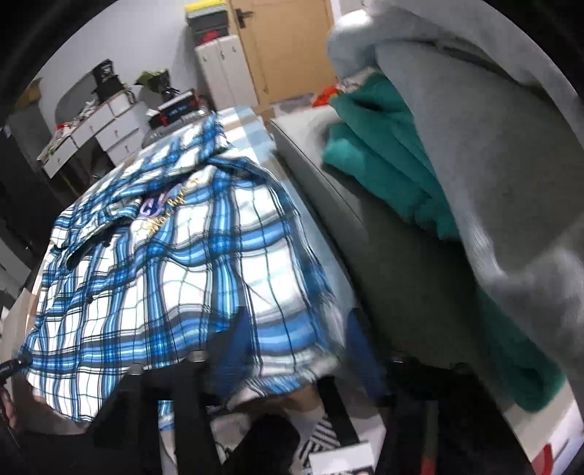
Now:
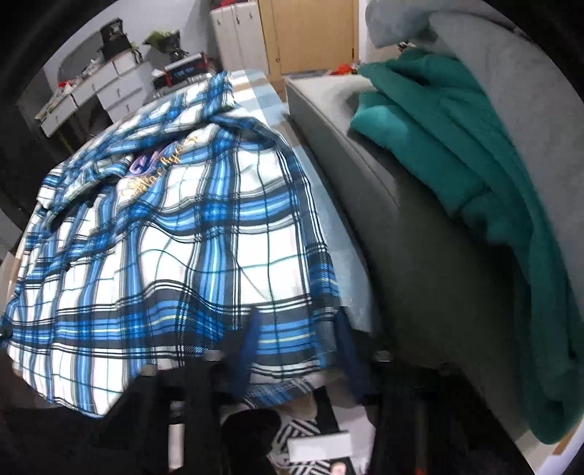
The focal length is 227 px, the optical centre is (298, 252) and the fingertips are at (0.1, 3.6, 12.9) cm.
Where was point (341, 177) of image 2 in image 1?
[321, 205]
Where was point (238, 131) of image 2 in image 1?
[233, 171]
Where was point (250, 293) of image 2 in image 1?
[260, 304]
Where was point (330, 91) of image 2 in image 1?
[306, 126]
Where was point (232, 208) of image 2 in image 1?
[235, 239]
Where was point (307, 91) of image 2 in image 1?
[287, 128]
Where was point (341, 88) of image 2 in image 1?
[315, 122]
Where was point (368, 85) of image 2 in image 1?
[336, 116]
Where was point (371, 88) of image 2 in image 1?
[338, 119]
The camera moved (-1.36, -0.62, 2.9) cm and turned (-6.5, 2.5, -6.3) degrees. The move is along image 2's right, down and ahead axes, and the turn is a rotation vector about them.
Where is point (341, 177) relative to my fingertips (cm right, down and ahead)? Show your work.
In image 1: (321, 205)
Lens distortion: small
Without the rotation = (321, 205) rotated by (6.5, -2.5, 6.3) degrees = (318, 180)
Parallax in x = 318 - 341 = -23 px
Pixels from centre = 318 - 298 = 20 px
Depth = (focal length * move right - pixels from centre * move ahead) / parallax = (227 * (-1.36) - 20 * 2.9) / (-23) = (-308.72 - 58) / (-23) = -366.72 / (-23) = 15.9 cm
Right of the camera ~ 3.2 cm
Down from the camera ~ -5.6 cm
From the fingertips = (right, down, depth) - fingertips = (3.2, -5.6, 15.9) - (0.1, 3.6, 12.9) = (3.1, -9.2, 3.0) cm
Would closing now pinch that exact spot? no
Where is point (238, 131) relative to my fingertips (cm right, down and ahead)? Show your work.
In image 1: (233, 171)
Lens distortion: too large to triangulate
Depth ~ 22.7 cm
Right of the camera ~ -6.9 cm
Down from the camera ~ -13.8 cm
From the fingertips = (right, down, depth) - fingertips = (-6.9, -13.8, 22.7) - (0.1, 3.6, 12.9) = (-7.0, -17.4, 9.8) cm
Would closing now pinch that exact spot? no
